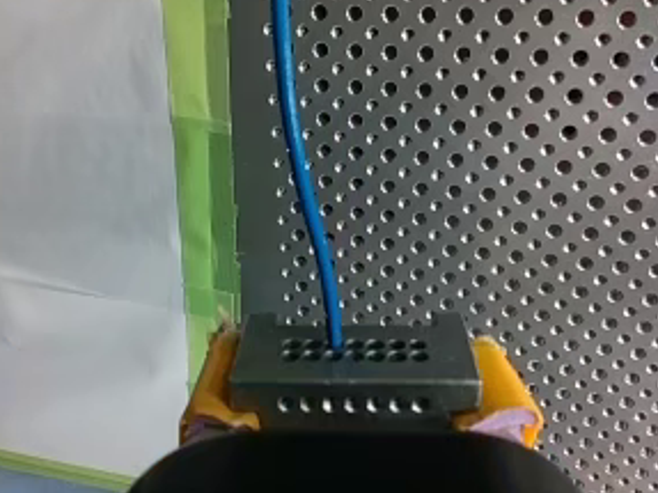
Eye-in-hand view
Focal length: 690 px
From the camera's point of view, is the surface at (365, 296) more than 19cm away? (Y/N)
Y
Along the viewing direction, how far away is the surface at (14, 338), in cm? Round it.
~60cm
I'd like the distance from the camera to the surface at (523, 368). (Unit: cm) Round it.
~46cm
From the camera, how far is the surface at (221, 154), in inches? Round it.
~17in
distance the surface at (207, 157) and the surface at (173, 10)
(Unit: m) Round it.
~0.09m
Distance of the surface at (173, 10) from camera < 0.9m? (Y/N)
Y
